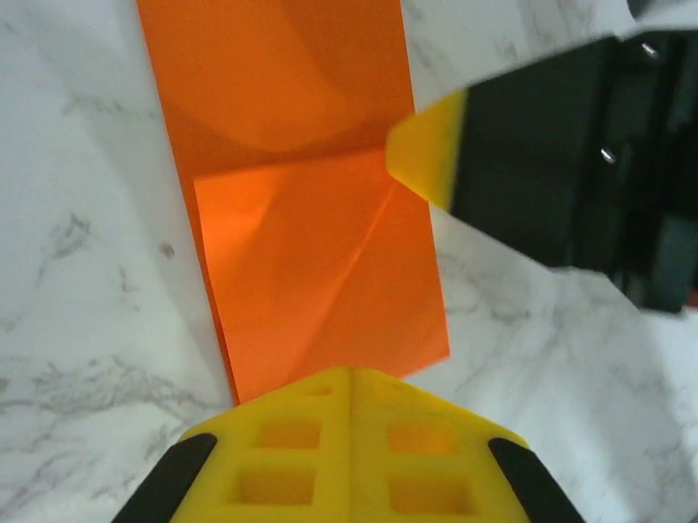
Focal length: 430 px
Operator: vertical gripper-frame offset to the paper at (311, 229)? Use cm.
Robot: up 0.6 centimeters
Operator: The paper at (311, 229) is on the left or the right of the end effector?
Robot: left
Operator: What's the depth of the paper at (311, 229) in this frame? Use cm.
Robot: ~15.5 centimeters
